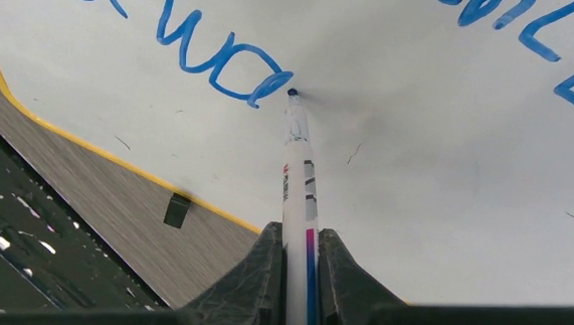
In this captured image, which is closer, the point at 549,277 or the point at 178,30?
the point at 178,30

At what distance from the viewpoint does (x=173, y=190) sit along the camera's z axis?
0.306 metres

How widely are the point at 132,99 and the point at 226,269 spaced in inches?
6.66

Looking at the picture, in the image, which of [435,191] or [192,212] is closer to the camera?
[435,191]

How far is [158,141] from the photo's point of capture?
0.252 meters

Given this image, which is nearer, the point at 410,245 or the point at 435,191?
the point at 435,191

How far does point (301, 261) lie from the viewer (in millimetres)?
109

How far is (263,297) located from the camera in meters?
0.086

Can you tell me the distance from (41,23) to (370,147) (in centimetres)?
15.5

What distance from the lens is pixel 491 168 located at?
0.161 metres

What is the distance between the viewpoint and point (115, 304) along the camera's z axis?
0.351 m

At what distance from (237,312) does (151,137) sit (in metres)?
0.191

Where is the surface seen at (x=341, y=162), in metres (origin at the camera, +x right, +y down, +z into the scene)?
(0.025, 0.000, 0.197)

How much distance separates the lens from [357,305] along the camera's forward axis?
80 millimetres

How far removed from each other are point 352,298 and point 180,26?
0.124 m

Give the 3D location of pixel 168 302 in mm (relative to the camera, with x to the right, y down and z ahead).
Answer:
(-95, 113, 351)

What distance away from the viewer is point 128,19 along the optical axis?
17.6 cm

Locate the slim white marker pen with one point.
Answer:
[298,172]
